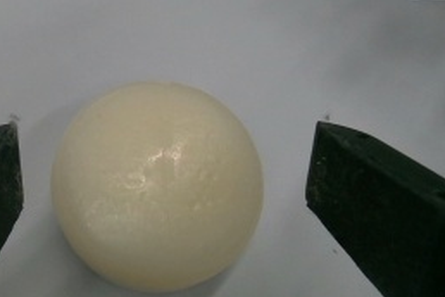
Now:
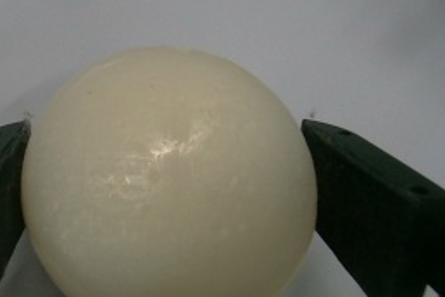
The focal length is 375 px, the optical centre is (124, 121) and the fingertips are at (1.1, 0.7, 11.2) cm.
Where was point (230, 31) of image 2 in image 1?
[205, 67]
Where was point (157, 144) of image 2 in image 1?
[149, 150]
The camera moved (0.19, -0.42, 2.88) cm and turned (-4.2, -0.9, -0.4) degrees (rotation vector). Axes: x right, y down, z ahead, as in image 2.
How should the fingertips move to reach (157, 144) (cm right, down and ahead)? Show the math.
Match in image 1: (149, 150)
Lens distortion: small
Corrected for the turn = (149, 150) rotated by (4.2, 0.9, 0.4) degrees = (155, 123)
Shift in y = 123 - 144 = -21 px
Pixels from centre = 123 - 121 = 2 px
Depth = (focal length * move down - pixels from centre * move ahead) / shift = (375 * (-0.42) - 2 * 2.88) / (-21) = (-157.5 - 5.76) / (-21) = -163.26 / (-21) = 7.8 cm
Right of the camera = (x - centre x) * depth / focal length = (157 - 124) * 7.8 / 375 = 0.7 cm
Down from the camera = (y - centre y) * depth / focal length = (144 - 121) * 7.8 / 375 = 0.5 cm
From the fingertips = (right, down, depth) - fingertips = (0.7, 0.5, 7.8) - (1.1, 0.7, 11.2) = (-0.4, -0.2, -3.4) cm
Between the fingers? maybe
